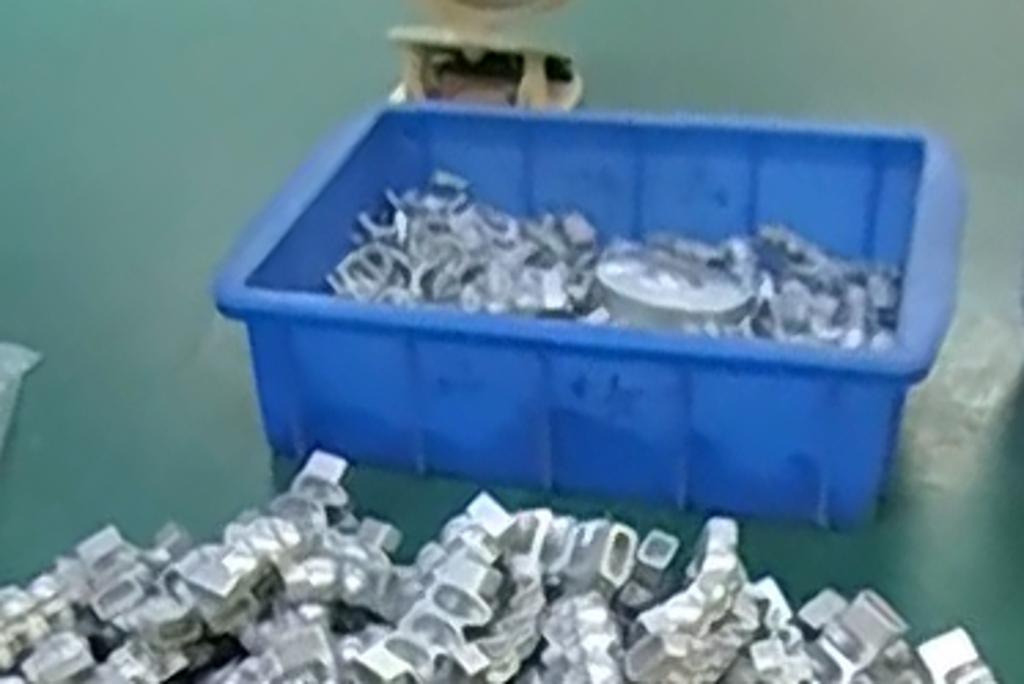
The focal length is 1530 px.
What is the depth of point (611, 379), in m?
0.546
